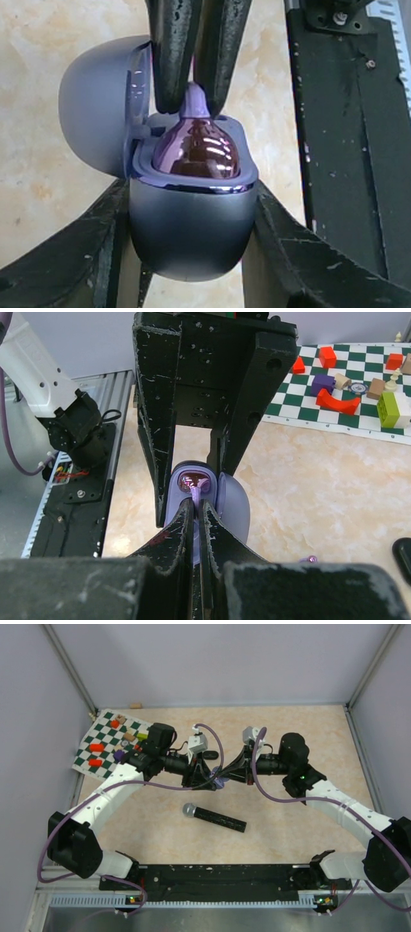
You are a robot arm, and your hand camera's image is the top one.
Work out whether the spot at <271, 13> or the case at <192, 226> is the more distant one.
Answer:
the spot at <271, 13>
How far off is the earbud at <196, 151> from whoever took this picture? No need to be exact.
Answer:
103 mm
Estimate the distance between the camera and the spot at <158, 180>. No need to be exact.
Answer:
100 mm
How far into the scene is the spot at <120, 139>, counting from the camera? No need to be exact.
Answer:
101 mm
